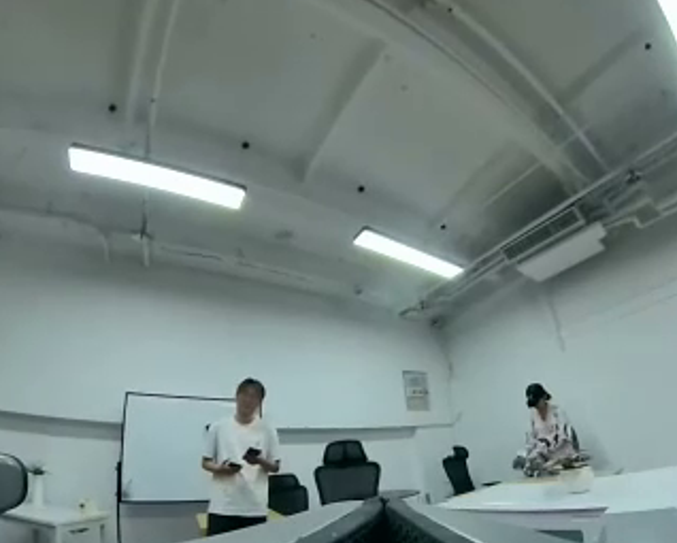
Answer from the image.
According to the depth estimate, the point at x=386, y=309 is 15.0 ft from the camera.
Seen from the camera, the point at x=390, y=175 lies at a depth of 10.1 ft.
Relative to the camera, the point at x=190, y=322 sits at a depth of 10.7 ft.
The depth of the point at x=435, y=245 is 12.3 ft.
